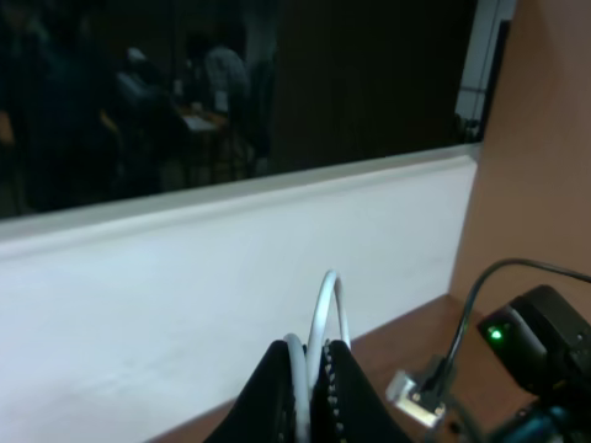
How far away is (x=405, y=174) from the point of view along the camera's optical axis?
0.76m

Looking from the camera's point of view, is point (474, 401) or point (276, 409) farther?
point (474, 401)

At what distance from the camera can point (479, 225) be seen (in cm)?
92.1

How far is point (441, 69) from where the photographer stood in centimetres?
87.4

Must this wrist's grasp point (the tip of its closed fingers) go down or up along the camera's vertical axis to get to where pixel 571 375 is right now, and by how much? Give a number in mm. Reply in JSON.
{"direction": "down", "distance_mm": 77}

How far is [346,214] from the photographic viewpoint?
2.318 ft

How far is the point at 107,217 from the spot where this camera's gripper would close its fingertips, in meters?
0.45

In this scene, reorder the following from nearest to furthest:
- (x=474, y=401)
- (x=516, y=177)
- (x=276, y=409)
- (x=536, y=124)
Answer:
1. (x=276, y=409)
2. (x=474, y=401)
3. (x=536, y=124)
4. (x=516, y=177)

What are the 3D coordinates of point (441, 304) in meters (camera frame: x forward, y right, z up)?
(1.002, 0.371, -0.211)

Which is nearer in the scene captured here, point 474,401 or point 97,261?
point 97,261

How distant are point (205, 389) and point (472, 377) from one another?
1.696 feet

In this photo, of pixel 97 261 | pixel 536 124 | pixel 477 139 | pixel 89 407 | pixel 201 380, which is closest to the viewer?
pixel 97 261

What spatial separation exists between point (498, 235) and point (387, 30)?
1.664ft

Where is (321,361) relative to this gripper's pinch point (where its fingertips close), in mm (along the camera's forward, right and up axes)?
(-8, 3, 3)

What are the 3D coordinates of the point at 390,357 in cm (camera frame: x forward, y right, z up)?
(82.2, 19.8, -28.2)

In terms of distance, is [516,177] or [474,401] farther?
[516,177]

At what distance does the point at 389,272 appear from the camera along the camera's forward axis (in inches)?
33.42

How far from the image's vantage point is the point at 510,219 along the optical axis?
33.80 inches

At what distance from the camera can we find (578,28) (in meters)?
0.69

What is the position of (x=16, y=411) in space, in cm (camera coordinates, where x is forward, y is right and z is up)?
(48.9, -33.6, -22.9)

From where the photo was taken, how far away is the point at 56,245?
0.45 meters

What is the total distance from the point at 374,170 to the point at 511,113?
1.124 feet

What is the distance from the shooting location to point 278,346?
0.287 feet

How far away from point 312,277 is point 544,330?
44.6 centimetres

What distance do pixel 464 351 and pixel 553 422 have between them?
606 mm

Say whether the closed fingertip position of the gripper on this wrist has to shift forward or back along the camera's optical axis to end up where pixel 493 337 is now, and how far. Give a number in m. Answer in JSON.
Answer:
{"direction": "forward", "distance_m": 0.225}

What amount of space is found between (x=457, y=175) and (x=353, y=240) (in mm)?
310
